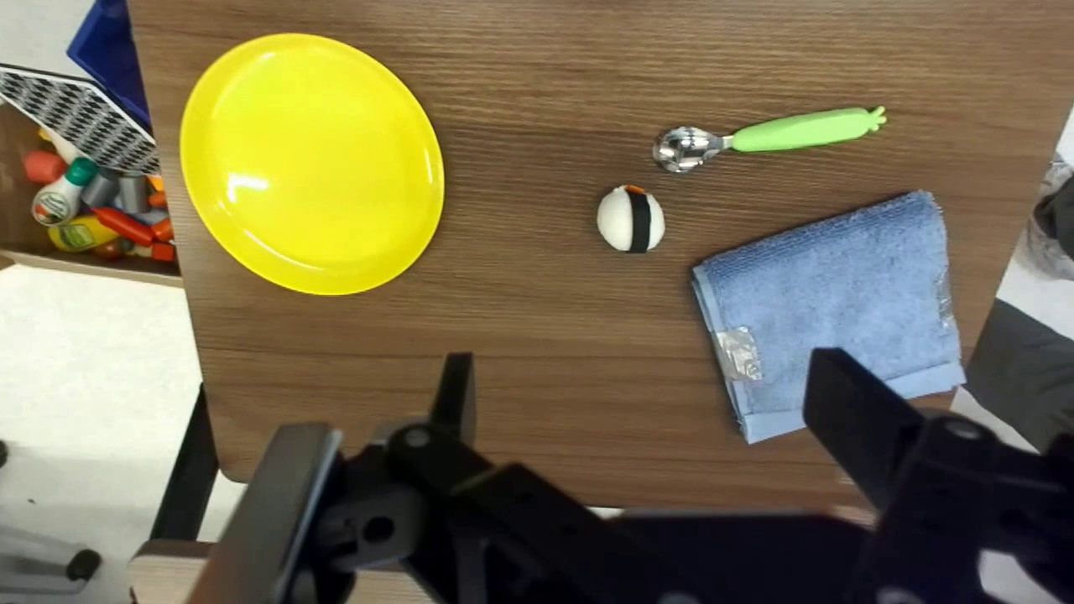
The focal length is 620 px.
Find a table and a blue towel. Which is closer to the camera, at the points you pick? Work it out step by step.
Table: pixel (553, 335), depth ≈ 51.0 cm
Blue towel: pixel (830, 293), depth ≈ 46.0 cm
Depths: 46.0 < 51.0
Answer: blue towel
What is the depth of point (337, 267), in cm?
48.5
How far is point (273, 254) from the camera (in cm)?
48.2
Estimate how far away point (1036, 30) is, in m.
0.40
